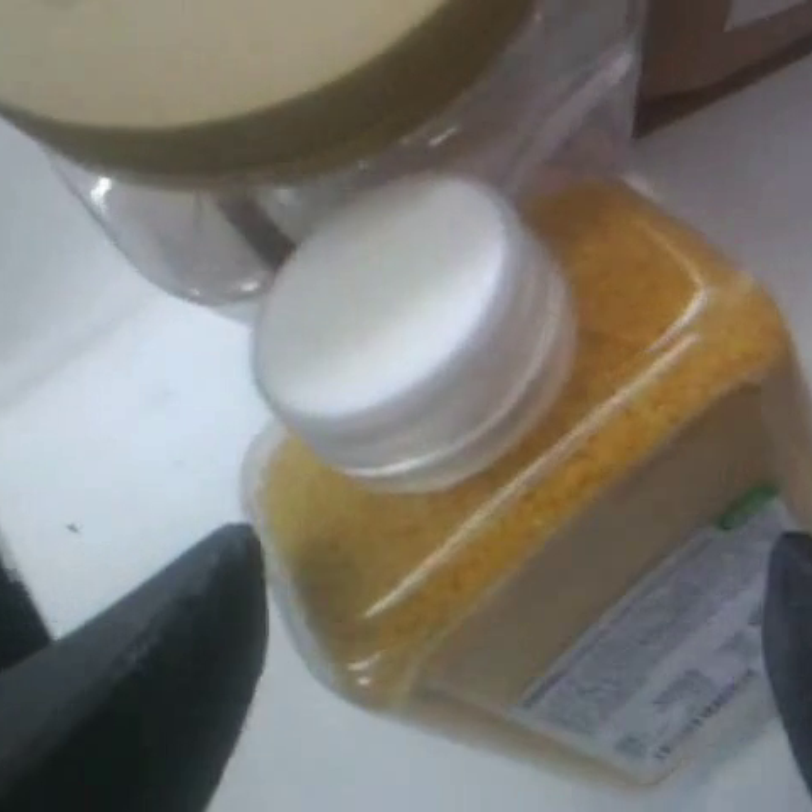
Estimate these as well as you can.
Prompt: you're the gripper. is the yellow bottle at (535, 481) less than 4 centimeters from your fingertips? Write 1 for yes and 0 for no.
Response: 1

